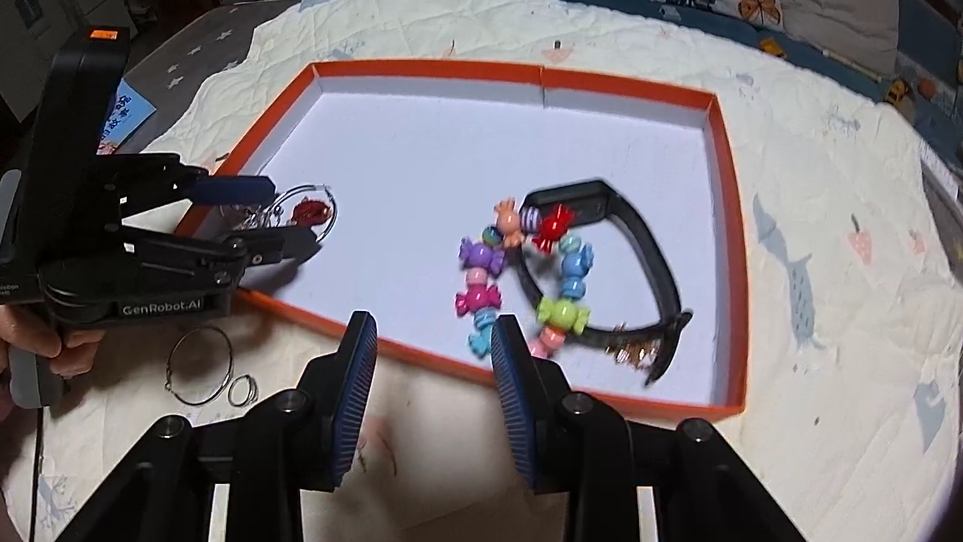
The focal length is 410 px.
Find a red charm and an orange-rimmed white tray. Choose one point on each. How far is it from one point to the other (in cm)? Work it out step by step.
Red charm: at (553, 227), depth ≈ 16.1 cm
Orange-rimmed white tray: at (416, 147), depth ≈ 25.7 cm
Gap across the image ≈ 7.6 cm
Depth gap = 25.7 - 16.1 = 9.6 cm
Straight-line distance = √(gap across the image² + depth gap²) = √(7.6² + 9.6²) = 12.2 cm
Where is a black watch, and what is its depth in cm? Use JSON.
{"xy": [594, 201], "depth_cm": 18.4}
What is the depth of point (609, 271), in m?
0.18
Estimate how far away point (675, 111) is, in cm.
22.0
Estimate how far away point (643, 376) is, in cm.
14.5
